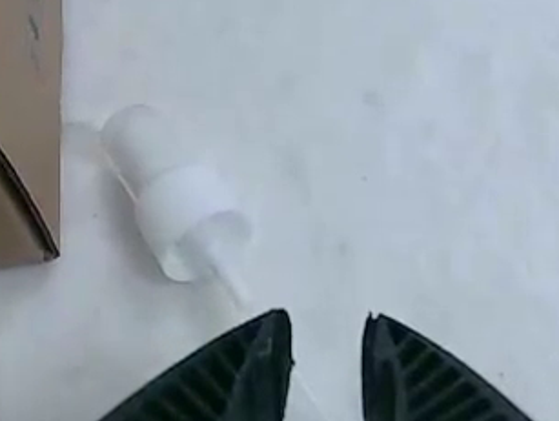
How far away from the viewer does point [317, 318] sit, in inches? 7.7
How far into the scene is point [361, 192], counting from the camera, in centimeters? 21.6
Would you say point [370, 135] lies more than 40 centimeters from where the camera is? no
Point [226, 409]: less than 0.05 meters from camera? no
